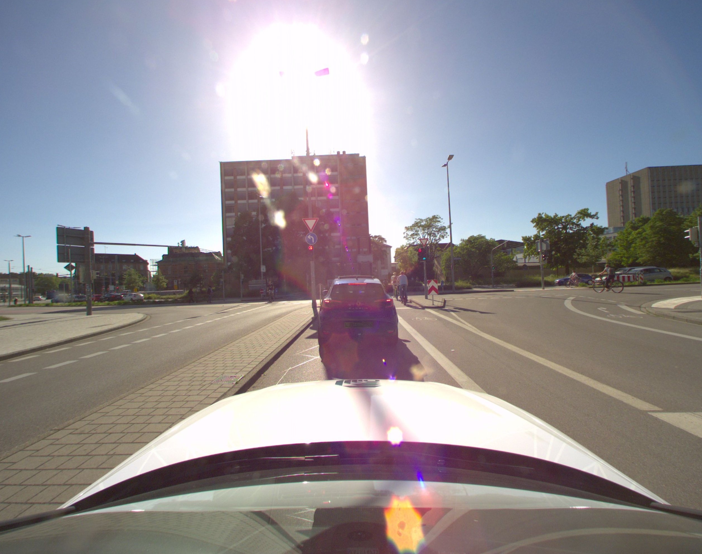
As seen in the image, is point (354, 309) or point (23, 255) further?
point (23, 255)

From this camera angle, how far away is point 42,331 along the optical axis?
37.9 ft

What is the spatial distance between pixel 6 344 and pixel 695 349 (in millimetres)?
17617

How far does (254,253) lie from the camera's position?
165 feet

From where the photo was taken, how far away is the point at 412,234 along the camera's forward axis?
69484mm

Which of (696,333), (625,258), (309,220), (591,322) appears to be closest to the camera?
(696,333)

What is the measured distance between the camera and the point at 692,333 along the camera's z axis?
6.60 meters

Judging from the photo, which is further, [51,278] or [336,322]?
[51,278]

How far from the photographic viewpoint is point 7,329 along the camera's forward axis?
513 inches

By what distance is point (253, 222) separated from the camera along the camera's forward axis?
165 feet

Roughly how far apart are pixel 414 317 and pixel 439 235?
6504 cm

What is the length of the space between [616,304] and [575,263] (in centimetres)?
3800

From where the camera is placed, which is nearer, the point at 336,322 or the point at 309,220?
the point at 336,322

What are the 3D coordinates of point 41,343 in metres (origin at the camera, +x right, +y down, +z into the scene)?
(-9.19, 1.94, 8.14)

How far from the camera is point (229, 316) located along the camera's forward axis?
13171mm

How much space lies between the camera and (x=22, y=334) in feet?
36.2

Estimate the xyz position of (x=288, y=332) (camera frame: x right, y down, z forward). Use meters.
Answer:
(-1.66, 1.45, 7.23)

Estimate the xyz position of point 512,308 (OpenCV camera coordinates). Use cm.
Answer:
(720, 139, 1201)

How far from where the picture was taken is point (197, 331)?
29.4ft

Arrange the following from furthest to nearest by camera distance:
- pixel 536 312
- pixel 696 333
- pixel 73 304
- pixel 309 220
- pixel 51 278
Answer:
pixel 51 278 → pixel 73 304 → pixel 309 220 → pixel 536 312 → pixel 696 333

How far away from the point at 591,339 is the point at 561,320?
287 centimetres

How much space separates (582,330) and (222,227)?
282ft

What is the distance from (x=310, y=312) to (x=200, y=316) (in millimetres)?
6271
